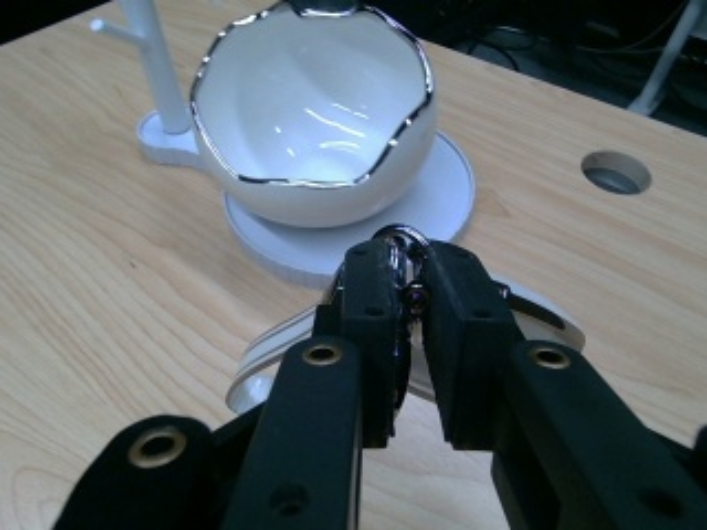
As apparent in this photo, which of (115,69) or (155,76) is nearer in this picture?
(155,76)

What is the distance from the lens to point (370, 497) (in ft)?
0.698

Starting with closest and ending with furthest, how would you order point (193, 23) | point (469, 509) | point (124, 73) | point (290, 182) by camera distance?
1. point (469, 509)
2. point (290, 182)
3. point (124, 73)
4. point (193, 23)

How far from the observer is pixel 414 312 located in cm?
10.2

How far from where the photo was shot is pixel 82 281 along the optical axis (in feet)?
0.961

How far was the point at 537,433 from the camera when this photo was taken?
0.201ft

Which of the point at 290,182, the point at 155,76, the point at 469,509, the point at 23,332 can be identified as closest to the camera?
the point at 469,509

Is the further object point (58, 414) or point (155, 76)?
point (155, 76)

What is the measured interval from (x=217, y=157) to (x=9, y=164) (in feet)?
0.737

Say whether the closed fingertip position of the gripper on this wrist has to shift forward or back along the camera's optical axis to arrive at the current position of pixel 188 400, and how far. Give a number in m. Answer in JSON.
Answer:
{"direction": "forward", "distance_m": 0.132}

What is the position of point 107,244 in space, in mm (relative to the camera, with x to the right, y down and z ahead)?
(-158, -13, 312)

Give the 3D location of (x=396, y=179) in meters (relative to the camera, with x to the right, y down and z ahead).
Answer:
(0.023, -0.045, 0.251)

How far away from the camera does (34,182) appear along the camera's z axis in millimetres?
351

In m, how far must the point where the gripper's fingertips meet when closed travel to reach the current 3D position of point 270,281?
0.187

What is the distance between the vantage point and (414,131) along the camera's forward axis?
0.240 meters

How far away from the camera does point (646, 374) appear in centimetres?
24.6

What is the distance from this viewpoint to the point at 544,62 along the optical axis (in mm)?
1667

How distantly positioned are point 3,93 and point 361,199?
0.373 m

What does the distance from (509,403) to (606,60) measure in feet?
6.478

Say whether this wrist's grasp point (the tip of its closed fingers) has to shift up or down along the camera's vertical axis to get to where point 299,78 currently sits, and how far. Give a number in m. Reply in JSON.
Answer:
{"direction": "up", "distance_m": 0.127}

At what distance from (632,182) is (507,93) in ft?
0.420

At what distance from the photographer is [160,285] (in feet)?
0.951

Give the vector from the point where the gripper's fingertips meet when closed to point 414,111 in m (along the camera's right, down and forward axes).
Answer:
(0.018, -0.083, 0.126)

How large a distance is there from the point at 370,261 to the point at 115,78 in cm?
43.3

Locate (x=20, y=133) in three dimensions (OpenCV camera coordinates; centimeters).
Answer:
(-26.4, -10.5, 38.7)

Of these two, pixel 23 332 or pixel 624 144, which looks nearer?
pixel 23 332

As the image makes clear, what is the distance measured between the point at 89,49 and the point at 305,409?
53.3 cm
